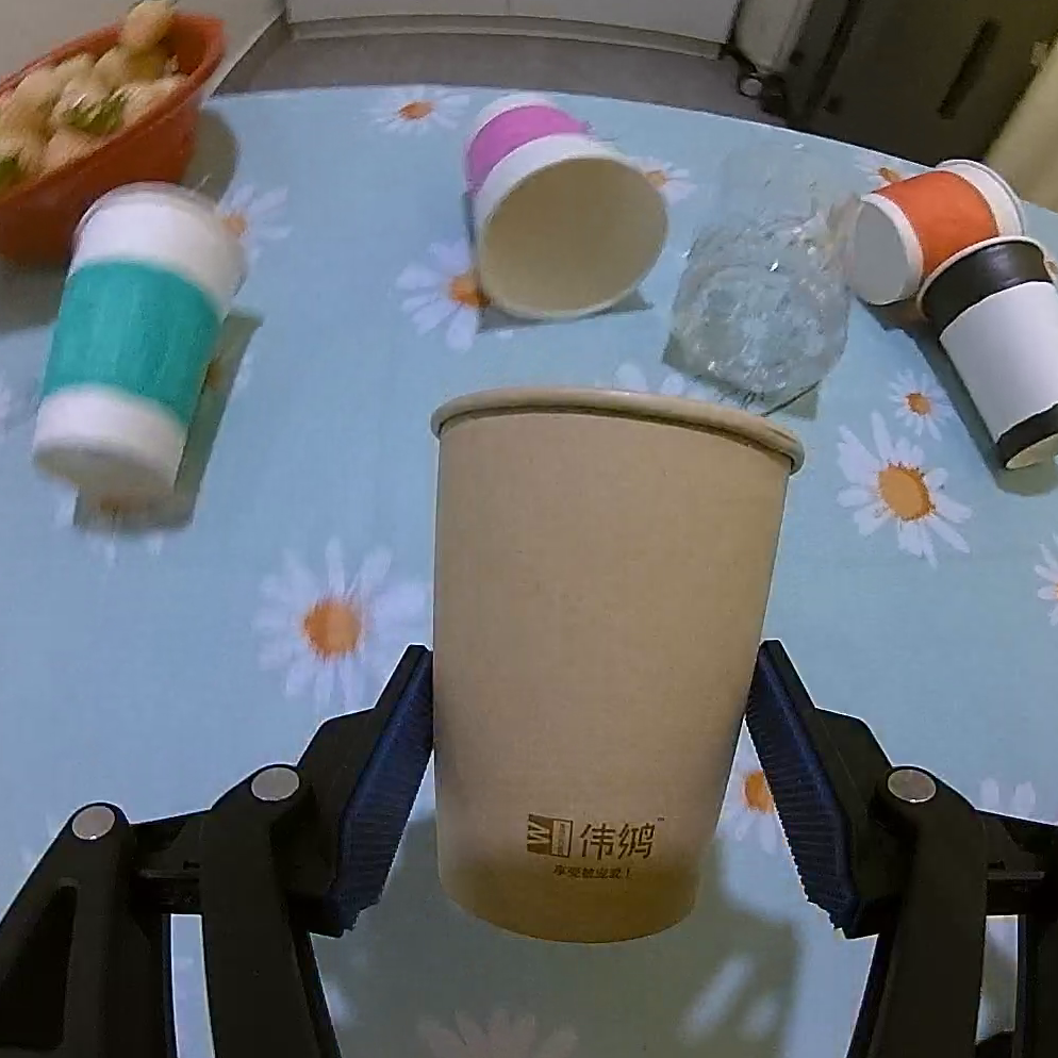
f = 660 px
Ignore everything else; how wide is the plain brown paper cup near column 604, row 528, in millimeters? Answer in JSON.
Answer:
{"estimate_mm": 53}
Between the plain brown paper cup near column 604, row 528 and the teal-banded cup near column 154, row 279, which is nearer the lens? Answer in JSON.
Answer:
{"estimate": "plain brown paper cup"}
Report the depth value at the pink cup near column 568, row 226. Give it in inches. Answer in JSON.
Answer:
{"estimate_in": 8.9}
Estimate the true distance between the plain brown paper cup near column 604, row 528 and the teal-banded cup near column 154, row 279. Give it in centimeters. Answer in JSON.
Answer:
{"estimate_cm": 17.9}
